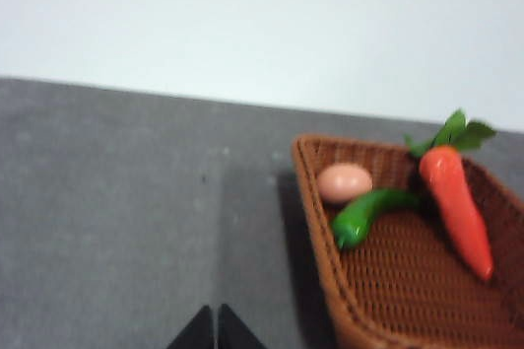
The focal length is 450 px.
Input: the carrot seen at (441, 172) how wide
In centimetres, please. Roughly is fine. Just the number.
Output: 3
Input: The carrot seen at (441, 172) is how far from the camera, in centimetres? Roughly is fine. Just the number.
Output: 42
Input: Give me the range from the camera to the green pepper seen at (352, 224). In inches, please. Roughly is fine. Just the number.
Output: 14
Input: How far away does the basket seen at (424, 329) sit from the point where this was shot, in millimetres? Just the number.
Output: 314
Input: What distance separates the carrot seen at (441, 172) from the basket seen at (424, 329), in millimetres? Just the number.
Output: 173
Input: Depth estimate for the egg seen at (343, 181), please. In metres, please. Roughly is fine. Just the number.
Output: 0.43
